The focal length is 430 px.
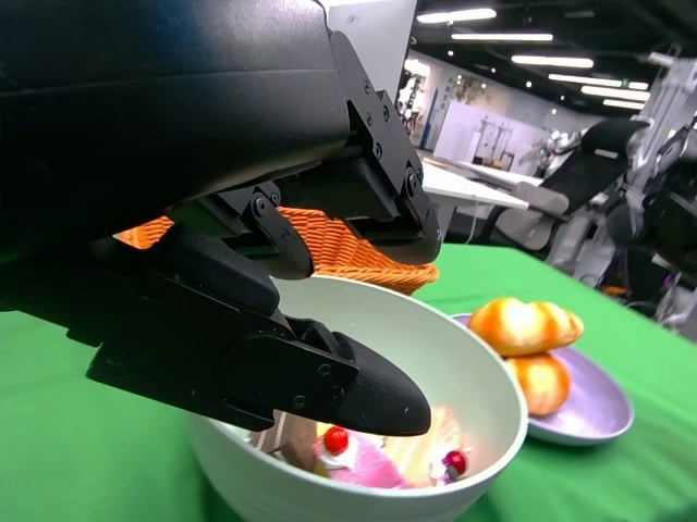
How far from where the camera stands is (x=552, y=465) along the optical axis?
334 millimetres

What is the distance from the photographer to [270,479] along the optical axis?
0.161 m

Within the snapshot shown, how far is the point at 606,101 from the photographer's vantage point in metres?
5.306

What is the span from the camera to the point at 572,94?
538.3 cm

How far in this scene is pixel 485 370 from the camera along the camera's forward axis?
0.291 m

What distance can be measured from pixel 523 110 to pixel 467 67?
0.911 m

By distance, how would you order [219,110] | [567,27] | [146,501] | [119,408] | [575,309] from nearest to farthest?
[219,110] → [146,501] → [119,408] → [575,309] → [567,27]

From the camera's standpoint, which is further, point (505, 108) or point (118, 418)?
point (505, 108)

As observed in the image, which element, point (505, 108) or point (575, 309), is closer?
point (575, 309)

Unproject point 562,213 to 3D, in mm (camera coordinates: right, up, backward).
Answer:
(921, 217, -1890)

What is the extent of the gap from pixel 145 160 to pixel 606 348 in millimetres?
638

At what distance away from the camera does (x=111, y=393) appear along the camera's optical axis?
29.8cm

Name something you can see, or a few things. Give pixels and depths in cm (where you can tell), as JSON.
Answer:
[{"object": "pale green bowl", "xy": [456, 363], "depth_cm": 31.4}, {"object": "empty orange wicker basket", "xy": [349, 245]}, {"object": "lavender plate", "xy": [599, 402], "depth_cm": 43.1}]

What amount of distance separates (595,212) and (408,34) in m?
1.837

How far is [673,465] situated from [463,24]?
19.442 ft

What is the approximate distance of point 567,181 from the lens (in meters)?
2.053

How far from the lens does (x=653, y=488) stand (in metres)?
0.335

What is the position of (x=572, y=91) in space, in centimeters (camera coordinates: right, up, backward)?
(275.4, 216.8, -536.6)
